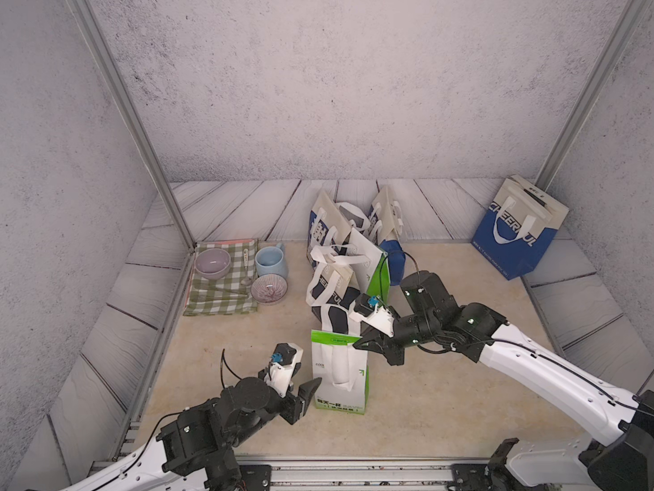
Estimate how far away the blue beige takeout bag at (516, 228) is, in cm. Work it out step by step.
True span ≈ 29.0 cm
Edges: (493, 269), (540, 187)
Span in the image = √((540 − 493)² + (269 − 187)²) = 95 px
Focal length ≈ 340 px
Distance from the camera = focal length × true span ÷ span in the image = 340 × 29.0 ÷ 95 = 103.8 cm
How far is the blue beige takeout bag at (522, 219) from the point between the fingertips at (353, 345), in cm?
66.7
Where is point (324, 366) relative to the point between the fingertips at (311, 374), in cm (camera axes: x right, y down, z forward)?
2.7, -1.7, 0.0
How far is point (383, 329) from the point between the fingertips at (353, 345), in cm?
10.6
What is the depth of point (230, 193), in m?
1.118
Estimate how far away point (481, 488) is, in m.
0.733
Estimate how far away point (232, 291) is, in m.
1.092
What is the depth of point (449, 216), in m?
1.194
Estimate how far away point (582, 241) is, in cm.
92.4
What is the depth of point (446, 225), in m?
1.230
